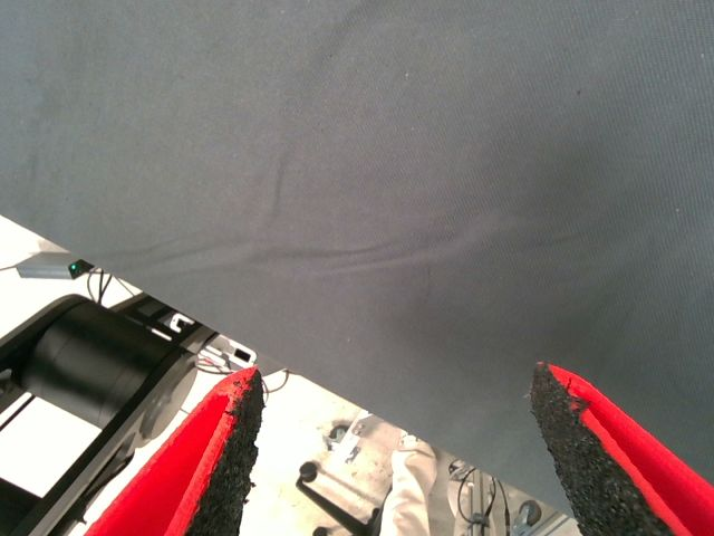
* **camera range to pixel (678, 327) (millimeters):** 176
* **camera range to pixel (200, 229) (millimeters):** 208
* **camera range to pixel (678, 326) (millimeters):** 176
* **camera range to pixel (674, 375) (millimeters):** 185
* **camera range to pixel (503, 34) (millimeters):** 146
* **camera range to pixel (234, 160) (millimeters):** 188
